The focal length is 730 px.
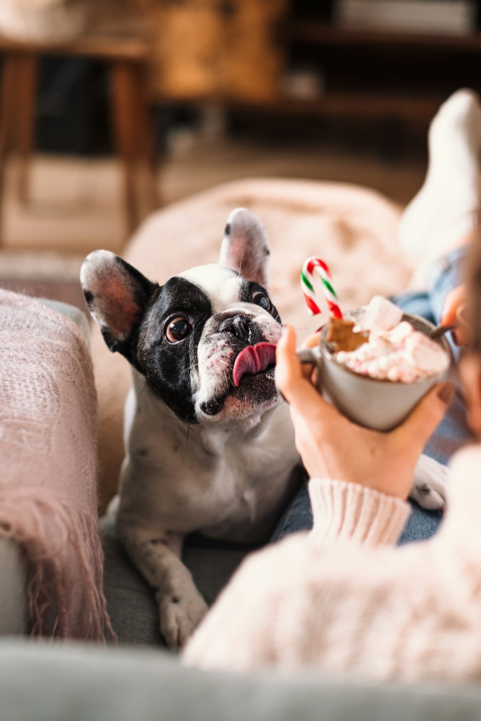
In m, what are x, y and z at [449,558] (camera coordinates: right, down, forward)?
(0.14, 0.13, 0.49)

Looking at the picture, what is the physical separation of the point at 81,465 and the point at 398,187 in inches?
123

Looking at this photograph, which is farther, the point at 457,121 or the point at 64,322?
the point at 457,121

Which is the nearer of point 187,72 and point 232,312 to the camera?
point 232,312

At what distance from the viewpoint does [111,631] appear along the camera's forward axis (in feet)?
2.62

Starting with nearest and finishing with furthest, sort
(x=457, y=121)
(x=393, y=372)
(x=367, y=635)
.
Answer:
(x=367, y=635)
(x=393, y=372)
(x=457, y=121)

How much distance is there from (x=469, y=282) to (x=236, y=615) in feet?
0.95

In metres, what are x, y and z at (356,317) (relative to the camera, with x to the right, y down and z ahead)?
(0.12, -0.04, 0.74)

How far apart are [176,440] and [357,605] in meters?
0.50

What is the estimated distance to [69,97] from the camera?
144 inches

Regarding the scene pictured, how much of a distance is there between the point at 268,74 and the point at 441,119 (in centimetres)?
201

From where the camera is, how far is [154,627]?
87 centimetres

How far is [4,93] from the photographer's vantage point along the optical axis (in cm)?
269

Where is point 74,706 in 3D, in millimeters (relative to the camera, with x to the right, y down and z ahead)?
(-96, 200, 422)

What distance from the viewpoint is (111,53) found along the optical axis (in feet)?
8.12

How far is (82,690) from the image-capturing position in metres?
0.43

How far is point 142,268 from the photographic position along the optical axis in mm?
1266

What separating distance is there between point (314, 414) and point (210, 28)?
10.3 feet

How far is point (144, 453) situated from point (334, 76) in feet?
11.6

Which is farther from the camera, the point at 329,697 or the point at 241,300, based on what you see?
the point at 241,300

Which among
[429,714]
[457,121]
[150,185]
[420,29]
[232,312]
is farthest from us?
[420,29]

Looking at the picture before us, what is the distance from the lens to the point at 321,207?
190 centimetres

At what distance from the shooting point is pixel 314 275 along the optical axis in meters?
1.40
